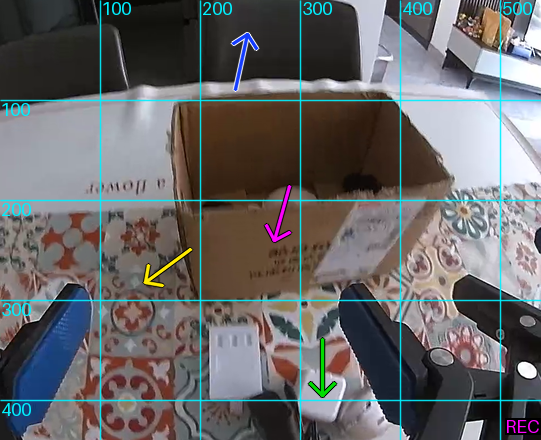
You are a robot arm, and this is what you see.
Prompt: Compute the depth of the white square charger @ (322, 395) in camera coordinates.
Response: Approx. 283 mm.

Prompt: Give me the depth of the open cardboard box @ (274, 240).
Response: Approx. 276 mm.

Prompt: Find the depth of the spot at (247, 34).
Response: Approx. 715 mm.

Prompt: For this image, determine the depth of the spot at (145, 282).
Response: Approx. 365 mm.

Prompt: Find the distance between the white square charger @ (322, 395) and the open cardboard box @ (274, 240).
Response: Approx. 153 mm.

